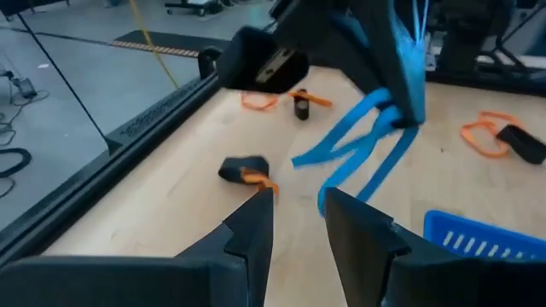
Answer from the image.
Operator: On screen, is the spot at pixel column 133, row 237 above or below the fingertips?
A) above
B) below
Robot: B) below
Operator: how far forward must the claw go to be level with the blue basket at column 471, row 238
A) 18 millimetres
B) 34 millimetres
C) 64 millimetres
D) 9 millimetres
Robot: C) 64 millimetres
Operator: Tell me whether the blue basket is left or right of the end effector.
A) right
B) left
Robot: A) right
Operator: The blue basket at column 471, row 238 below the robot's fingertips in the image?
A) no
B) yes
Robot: B) yes
